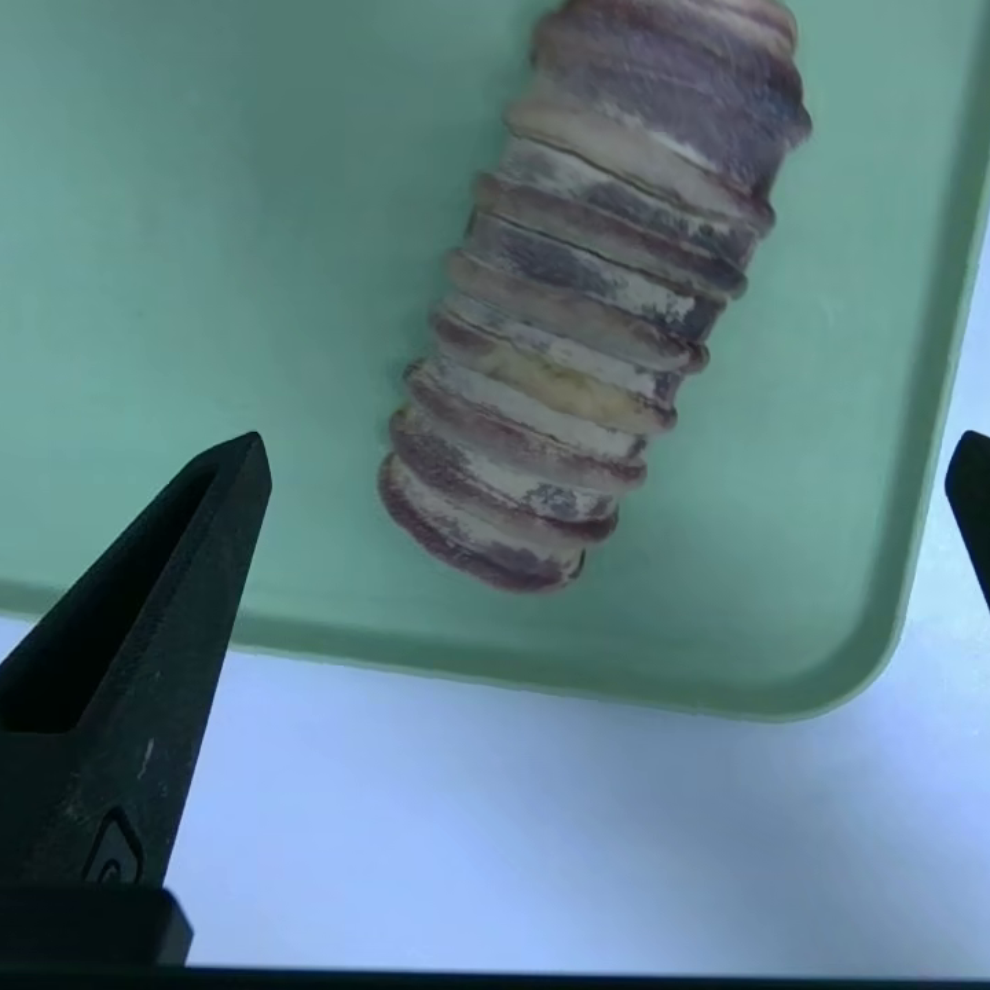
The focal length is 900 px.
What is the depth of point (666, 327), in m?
0.207
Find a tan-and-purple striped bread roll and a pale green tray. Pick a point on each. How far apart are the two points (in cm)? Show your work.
Tan-and-purple striped bread roll: pixel (659, 118), depth ≈ 19.1 cm
Pale green tray: pixel (54, 228), depth ≈ 25.6 cm
Difference across the image ≈ 16.5 cm
Depth difference = 25.6 − 19.1 = 6.5 cm
Distance = √(difference across the image² + depth difference²) = √(16.5² + 6.5²) = 17.7 cm
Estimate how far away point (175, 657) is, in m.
0.087
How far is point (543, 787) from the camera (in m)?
0.283
